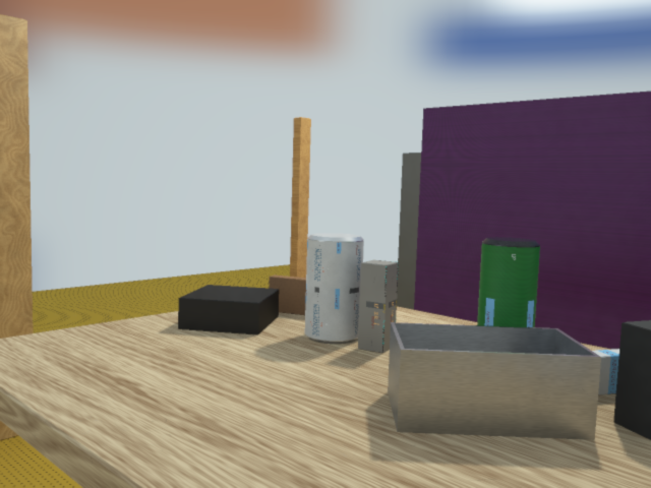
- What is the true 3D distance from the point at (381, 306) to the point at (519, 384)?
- 22.6 cm.
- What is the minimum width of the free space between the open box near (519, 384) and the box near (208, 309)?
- 22.6 cm.
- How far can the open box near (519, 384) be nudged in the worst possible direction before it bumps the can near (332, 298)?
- 15.5 cm.
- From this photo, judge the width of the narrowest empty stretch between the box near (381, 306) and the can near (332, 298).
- 1.4 cm.
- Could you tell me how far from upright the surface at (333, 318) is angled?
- 0°.
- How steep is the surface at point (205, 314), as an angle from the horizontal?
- 90°.
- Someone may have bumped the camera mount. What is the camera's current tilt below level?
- 6°.
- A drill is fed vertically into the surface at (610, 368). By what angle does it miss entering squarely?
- 90°.
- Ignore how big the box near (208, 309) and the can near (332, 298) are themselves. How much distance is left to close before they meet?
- 5.3 cm.
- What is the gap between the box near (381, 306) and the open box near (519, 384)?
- 12.0 cm.
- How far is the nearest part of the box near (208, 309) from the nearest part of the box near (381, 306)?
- 12.4 cm.
